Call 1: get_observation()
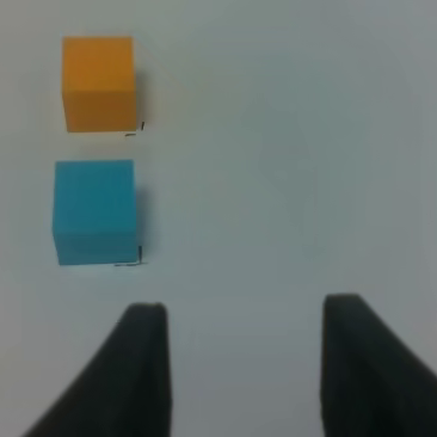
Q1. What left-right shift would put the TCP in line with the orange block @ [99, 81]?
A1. 6.5 cm to the left or so.

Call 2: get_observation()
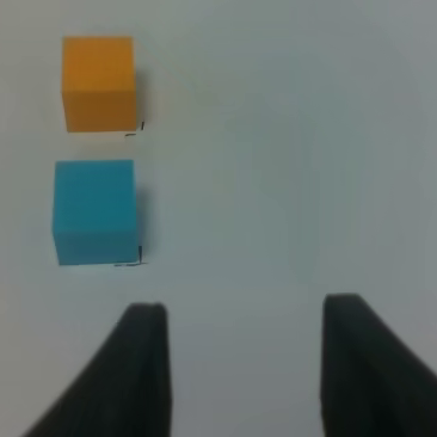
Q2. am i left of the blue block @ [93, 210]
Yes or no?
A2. No

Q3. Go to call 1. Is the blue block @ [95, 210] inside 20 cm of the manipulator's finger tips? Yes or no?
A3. No

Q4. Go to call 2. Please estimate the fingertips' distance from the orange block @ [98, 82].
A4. It's 29.5 cm.

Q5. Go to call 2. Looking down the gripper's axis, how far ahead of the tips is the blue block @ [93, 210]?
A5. The blue block @ [93, 210] is 21.9 cm ahead.

